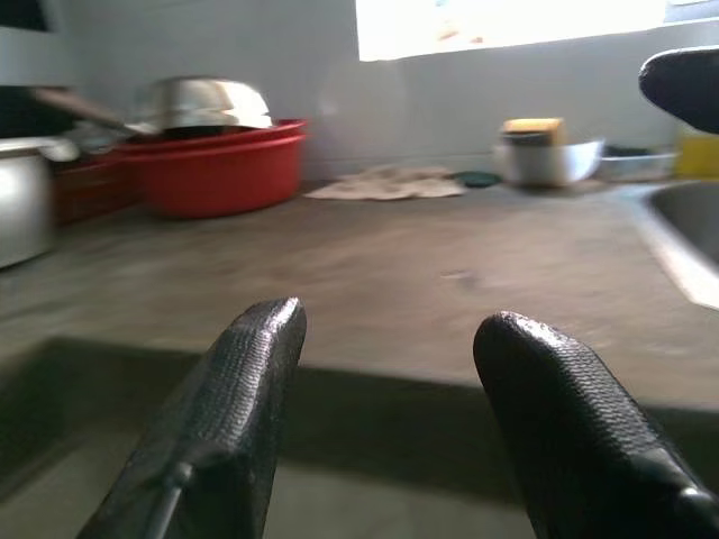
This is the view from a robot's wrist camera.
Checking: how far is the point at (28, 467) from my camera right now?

31.3cm.

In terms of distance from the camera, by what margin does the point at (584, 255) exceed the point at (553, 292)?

6.1cm.

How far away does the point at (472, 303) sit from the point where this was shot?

30.3cm.

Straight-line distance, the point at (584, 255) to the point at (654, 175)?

32.9cm.

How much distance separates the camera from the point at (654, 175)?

59.9cm.

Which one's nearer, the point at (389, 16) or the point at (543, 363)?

The point at (543, 363).

